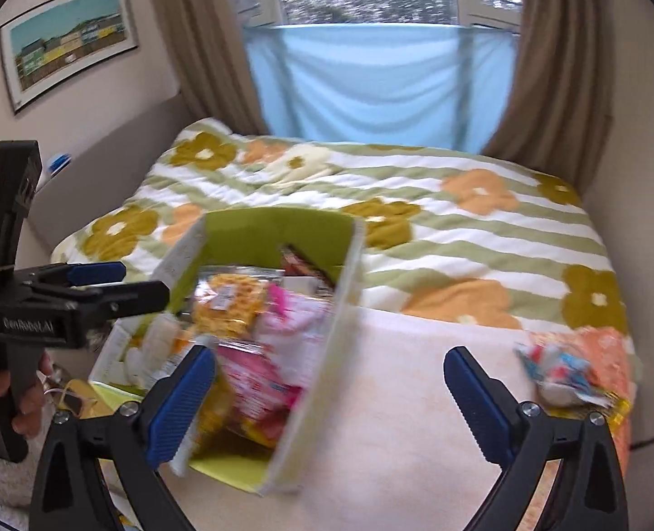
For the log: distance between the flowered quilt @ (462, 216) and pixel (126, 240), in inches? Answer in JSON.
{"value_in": 44.5}
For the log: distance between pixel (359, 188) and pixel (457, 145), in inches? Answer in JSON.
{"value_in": 29.6}
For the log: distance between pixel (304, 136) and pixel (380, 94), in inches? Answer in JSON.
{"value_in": 20.0}
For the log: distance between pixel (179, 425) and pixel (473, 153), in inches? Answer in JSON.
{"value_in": 62.9}
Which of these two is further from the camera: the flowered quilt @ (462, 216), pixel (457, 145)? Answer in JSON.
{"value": "pixel (457, 145)"}
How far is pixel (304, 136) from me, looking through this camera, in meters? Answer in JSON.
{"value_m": 1.506}
